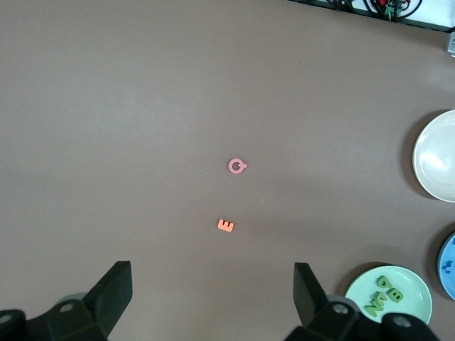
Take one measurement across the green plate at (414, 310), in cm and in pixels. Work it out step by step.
Actual span ≈ 18.6 cm
Edge pixels: (346, 292), (431, 296)
Span in pixels = √((431 - 346)² + (296 - 292)²) = 85 px
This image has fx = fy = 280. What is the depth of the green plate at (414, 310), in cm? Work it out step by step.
Depth = focal length · actual span / span in pixels = 280 · 18.6 / 85 = 61.3 cm
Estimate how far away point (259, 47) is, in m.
0.57
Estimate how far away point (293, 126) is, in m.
0.59
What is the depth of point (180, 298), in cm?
62.4
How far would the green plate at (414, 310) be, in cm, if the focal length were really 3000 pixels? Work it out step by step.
Depth = focal length · actual span / span in pixels = 3000 · 18.6 / 85 = 656.5 cm
